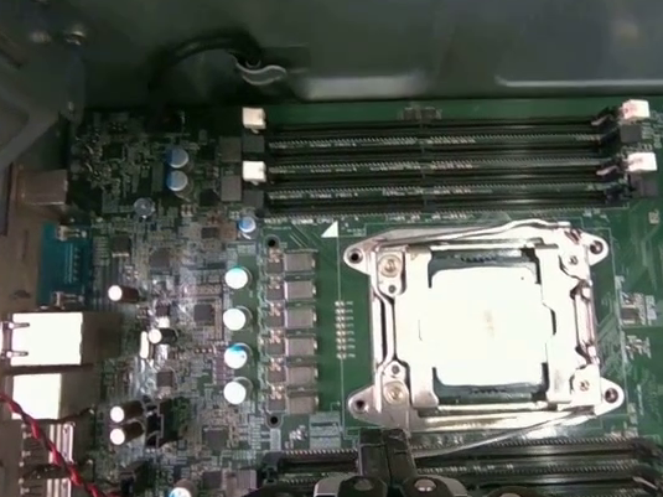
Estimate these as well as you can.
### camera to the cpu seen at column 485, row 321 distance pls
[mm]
177 mm

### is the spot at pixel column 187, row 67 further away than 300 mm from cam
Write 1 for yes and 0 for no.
0

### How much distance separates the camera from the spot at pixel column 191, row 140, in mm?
197 mm

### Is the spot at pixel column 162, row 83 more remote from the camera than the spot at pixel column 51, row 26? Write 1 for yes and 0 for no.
1

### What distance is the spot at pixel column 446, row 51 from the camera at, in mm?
168 mm

